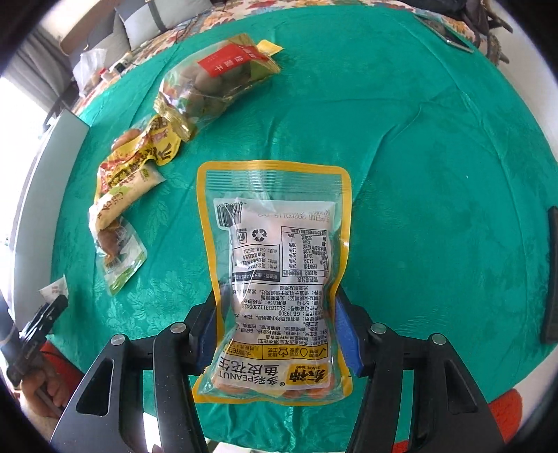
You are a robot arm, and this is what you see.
Which is further into the scene, the yellow-rimmed peanut bag @ <276, 265> or point <376, 89>?
point <376, 89>

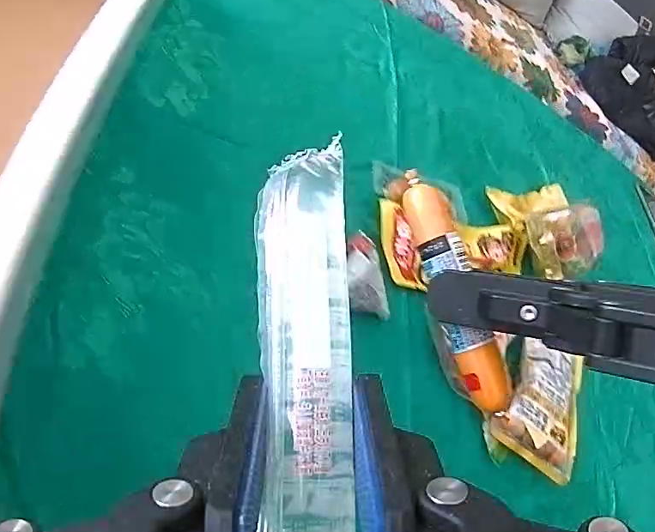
Which is further into the scene, point <196, 320> or point <427, 320>?
point <427, 320>

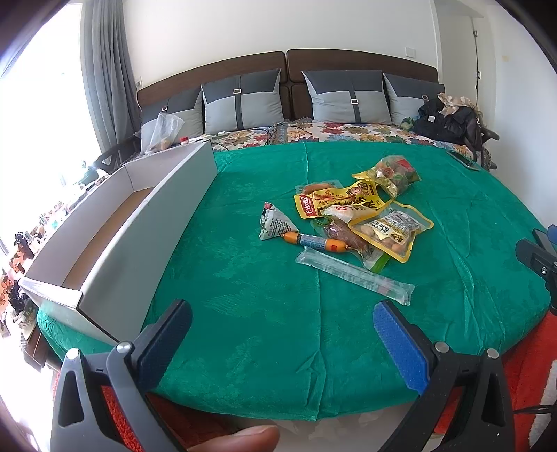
Which is further into the scene, the green-covered bench @ <244, 348> or the long white box @ <139, 236>?
long white box

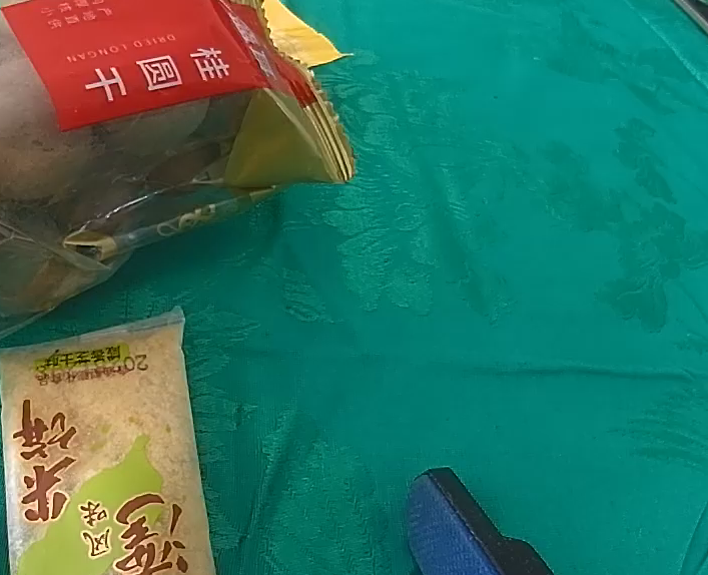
Which is further into the scene, the dried longan bag @ <38, 135> or point <402, 473>?
point <402, 473>

